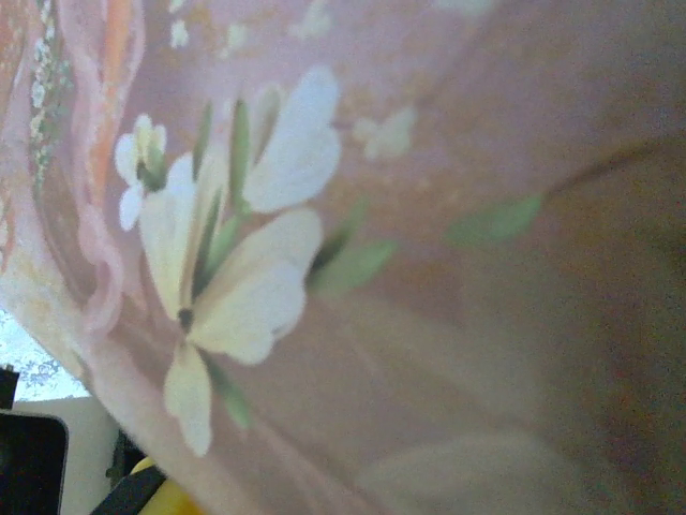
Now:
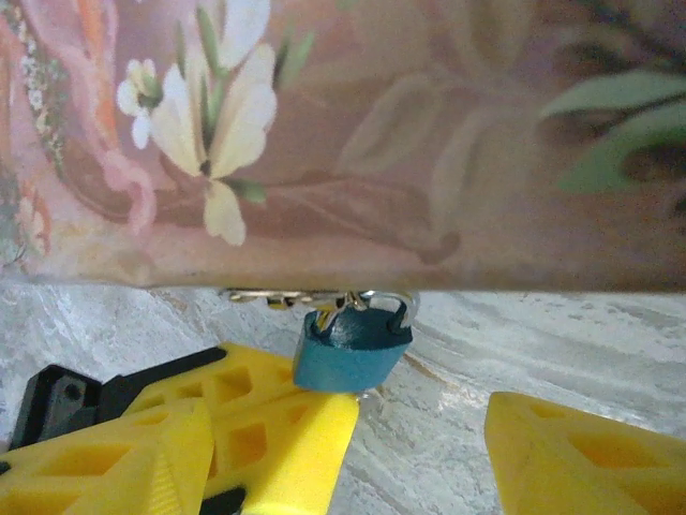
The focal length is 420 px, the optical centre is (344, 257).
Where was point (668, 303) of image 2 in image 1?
out of view
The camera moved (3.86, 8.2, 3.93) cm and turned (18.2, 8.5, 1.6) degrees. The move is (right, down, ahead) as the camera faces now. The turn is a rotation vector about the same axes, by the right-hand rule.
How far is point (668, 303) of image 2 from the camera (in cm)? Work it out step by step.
Match in image 1: out of view, so can't triangulate
Depth ≈ 9.7 cm
